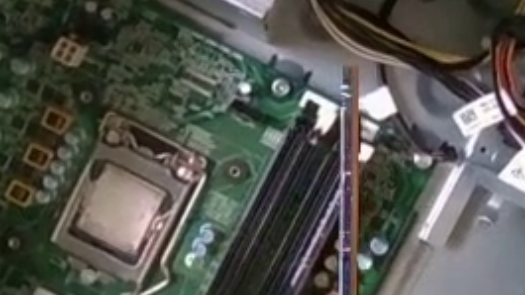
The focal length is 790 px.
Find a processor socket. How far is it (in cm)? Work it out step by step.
Position in the image: (135, 191)
Opposite edges: (104, 271), (163, 137)
Size in the image = √((163 - 104)² + (271 - 137)²) = 146 px
Real size ≈ 6.6 cm
Depth = focal length · real size / size in the image = 790 · 6.6 / 146 = 35.7 cm
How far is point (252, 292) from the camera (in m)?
0.352
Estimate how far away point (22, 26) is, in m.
0.351
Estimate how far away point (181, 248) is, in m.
0.357
